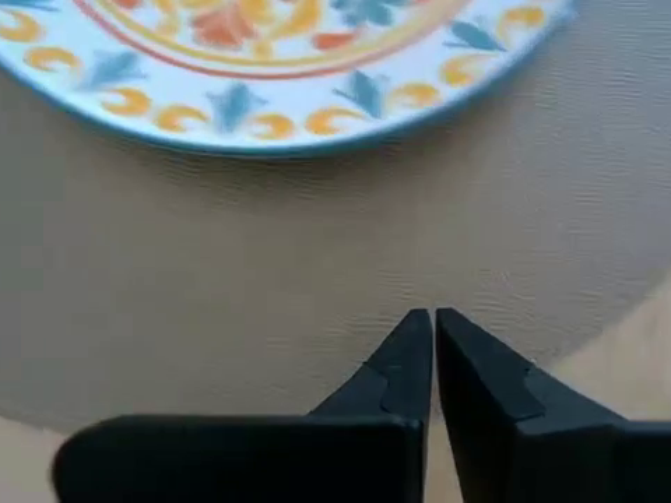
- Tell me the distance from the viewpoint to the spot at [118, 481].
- I'd say 3.7 centimeters.
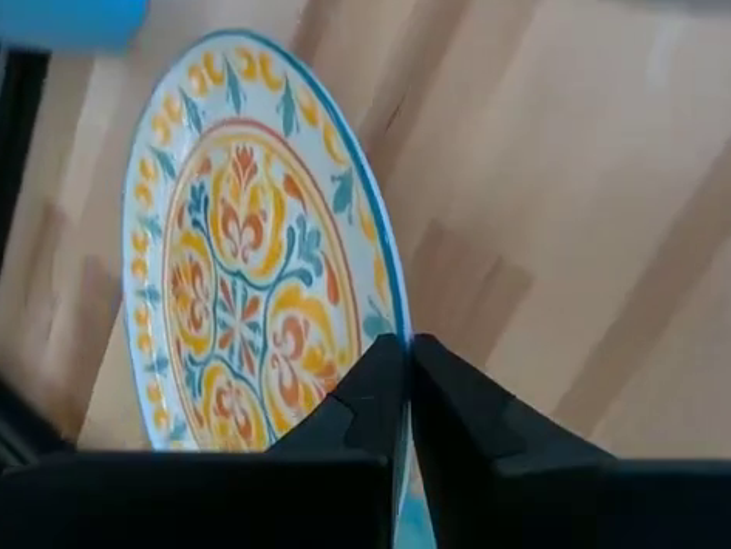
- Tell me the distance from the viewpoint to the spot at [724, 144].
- I'd say 15.6 centimeters.
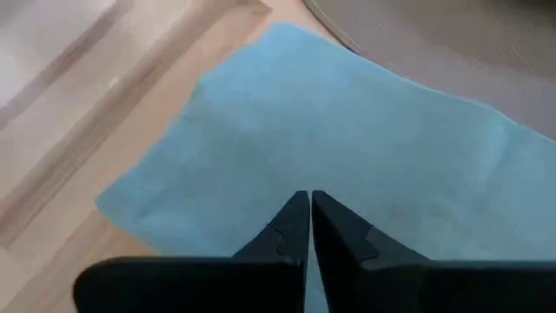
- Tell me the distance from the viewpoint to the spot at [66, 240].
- I'd say 13.5 centimeters.
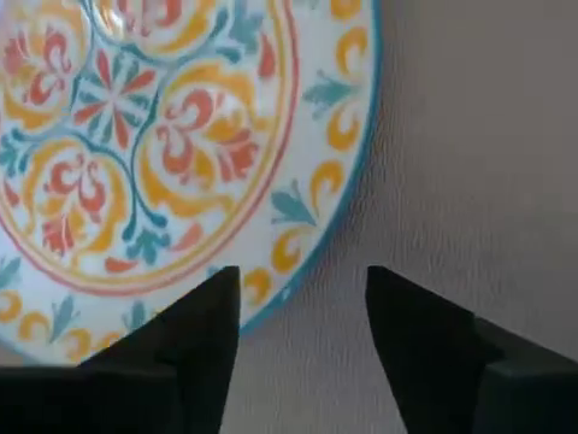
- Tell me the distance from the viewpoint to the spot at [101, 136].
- I'd say 14.8 centimeters.
